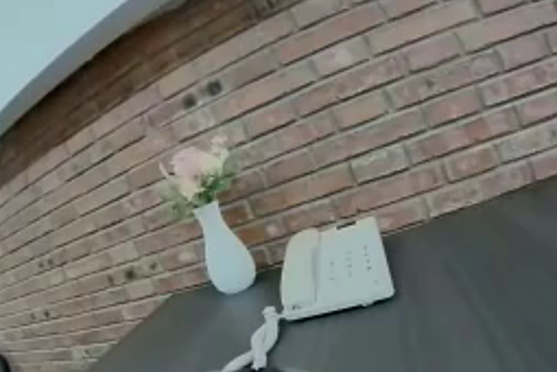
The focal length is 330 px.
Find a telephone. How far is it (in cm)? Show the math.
Position in the image: (335, 268)
Edge pixels: (282, 279), (384, 257)
Size in pixels = sqrt((384 - 282)**2 + (279 - 257)**2) = 104 px
Physical size ~ 16.9 cm
Depth = focal length * physical size / size in pixels = 330 * 16.9 / 104 = 53.6 cm
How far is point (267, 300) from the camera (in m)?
0.629
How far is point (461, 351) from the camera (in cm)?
29.7
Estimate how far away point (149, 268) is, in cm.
93.1
